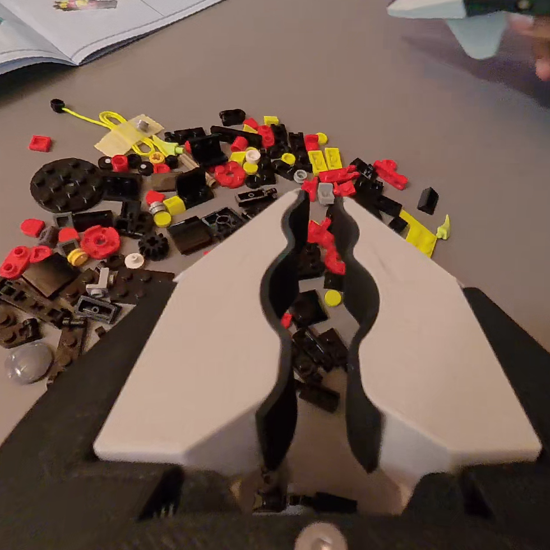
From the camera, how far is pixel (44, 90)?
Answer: About 0.259 m
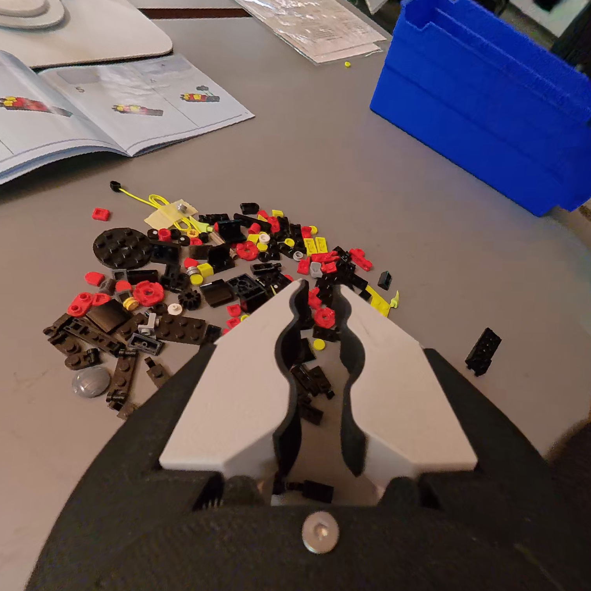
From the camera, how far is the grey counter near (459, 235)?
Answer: About 0.324 m
